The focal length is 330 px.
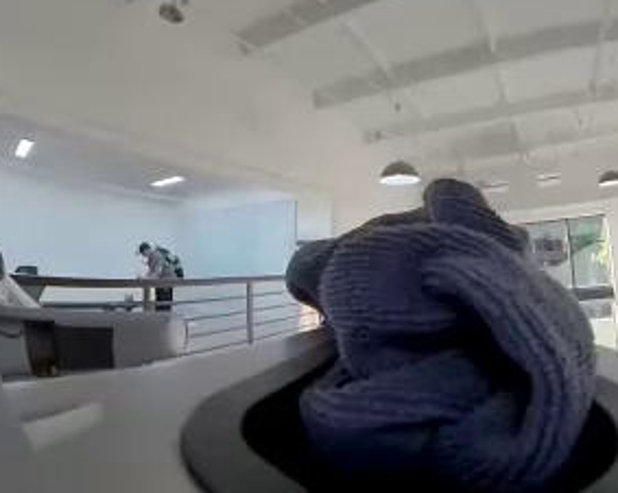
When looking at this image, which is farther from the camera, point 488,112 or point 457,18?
point 488,112

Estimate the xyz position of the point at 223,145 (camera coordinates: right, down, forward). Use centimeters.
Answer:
(-81.2, -89.4, 305.7)

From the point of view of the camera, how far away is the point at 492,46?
222.1cm

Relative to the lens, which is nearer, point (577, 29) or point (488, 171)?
point (577, 29)

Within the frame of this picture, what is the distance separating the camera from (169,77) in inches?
100.18

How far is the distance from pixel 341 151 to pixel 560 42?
2.947 metres

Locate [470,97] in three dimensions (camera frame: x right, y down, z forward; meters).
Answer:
(1.742, -1.677, 3.098)

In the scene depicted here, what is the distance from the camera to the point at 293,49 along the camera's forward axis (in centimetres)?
284.1

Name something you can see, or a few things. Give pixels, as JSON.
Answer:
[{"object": "cloth", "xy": [450, 334]}]

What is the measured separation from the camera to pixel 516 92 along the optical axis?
280.5 centimetres

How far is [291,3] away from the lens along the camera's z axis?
88.02 inches

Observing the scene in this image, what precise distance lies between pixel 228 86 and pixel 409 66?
1.773 metres

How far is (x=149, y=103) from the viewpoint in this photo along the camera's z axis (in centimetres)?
249.1

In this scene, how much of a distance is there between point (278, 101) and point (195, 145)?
1.061 m

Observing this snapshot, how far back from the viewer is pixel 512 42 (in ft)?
6.980

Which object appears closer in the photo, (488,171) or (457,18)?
(457,18)

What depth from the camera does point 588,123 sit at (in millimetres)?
2914

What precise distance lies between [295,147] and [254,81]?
86.6 centimetres
